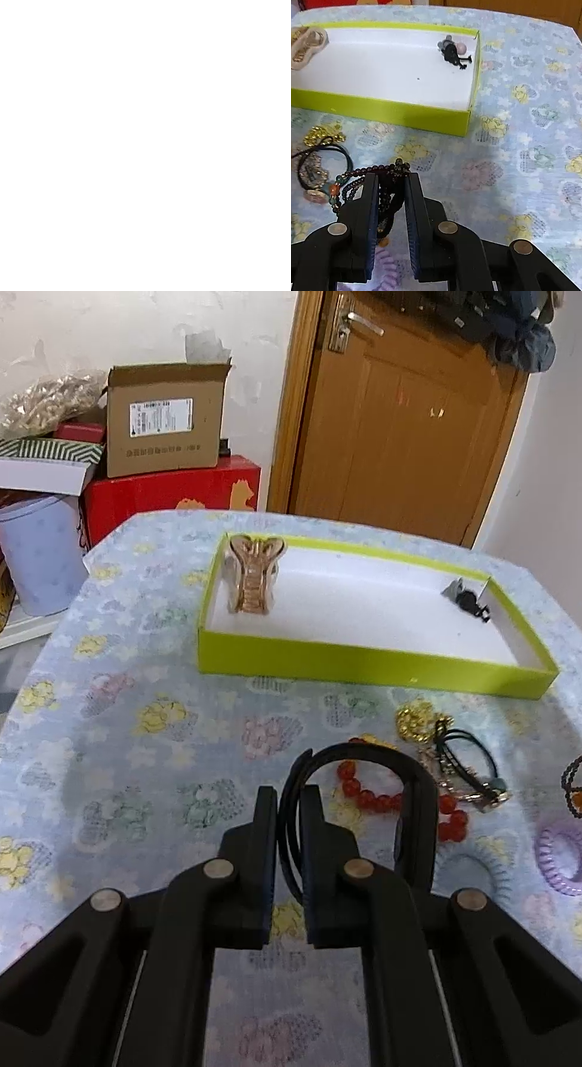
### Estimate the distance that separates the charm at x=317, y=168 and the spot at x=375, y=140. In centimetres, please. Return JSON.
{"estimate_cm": 5.9}

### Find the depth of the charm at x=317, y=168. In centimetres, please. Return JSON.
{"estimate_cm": 19.7}

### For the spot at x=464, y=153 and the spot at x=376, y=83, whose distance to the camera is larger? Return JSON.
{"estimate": "spot at x=376, y=83"}

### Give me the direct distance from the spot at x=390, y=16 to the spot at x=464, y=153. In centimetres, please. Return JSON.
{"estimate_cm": 30.7}

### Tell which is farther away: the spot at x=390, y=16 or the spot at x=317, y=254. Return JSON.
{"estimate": "spot at x=390, y=16"}

